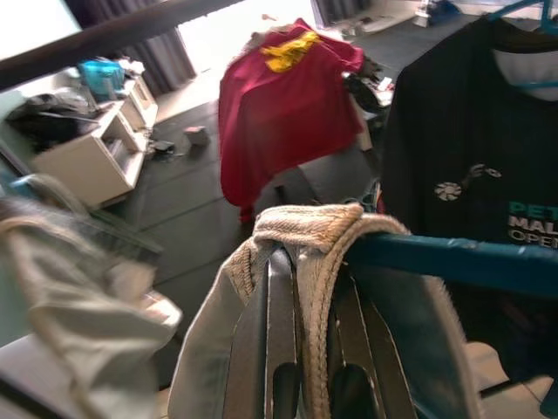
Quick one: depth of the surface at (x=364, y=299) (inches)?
~3.2in

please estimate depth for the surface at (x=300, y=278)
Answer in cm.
~8.4cm

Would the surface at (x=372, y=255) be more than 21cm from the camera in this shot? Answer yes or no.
no

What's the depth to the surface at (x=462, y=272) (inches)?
~3.0in

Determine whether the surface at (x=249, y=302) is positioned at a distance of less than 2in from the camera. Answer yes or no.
no

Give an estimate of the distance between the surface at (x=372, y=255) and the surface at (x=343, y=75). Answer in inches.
~48.0in

